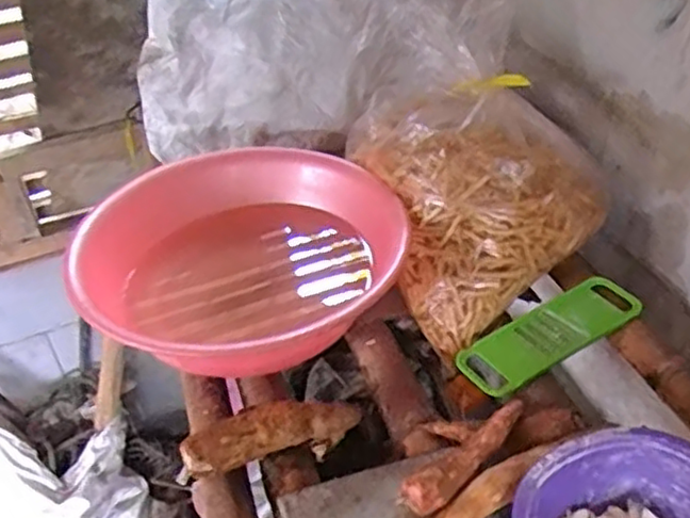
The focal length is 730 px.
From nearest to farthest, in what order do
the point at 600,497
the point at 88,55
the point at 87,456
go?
1. the point at 600,497
2. the point at 88,55
3. the point at 87,456

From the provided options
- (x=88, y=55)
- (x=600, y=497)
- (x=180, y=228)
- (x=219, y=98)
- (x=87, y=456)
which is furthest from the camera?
(x=87, y=456)

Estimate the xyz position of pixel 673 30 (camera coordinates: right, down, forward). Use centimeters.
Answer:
(40.1, -27.9, 88.8)

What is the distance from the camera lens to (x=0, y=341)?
1647 mm

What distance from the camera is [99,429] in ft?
5.529

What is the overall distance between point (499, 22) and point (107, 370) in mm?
1208

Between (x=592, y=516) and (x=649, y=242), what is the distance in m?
0.461

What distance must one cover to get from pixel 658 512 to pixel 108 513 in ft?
4.292

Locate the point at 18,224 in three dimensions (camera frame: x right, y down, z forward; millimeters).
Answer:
(-707, -75, 1575)

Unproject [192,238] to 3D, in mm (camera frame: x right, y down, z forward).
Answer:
(-218, -30, 1039)

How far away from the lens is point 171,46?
115.7cm

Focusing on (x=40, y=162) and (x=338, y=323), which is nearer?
(x=338, y=323)

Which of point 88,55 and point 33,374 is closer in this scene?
point 88,55

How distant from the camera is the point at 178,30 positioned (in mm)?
1190

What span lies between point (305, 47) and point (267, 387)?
545 millimetres

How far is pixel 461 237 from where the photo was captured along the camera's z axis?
2.934 feet

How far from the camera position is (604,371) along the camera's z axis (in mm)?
1244

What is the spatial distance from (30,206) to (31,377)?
434 mm

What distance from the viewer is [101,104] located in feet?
5.083

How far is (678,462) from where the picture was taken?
0.686 metres

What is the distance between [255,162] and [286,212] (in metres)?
0.085

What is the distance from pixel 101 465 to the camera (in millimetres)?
1614

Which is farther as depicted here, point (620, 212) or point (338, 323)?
point (620, 212)
